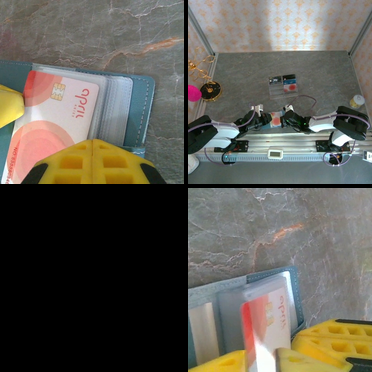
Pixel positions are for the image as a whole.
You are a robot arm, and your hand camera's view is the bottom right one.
* **TCP delta to the pale credit card seen at column 270, row 313:** Right 0 cm; up 1 cm; forward 3 cm
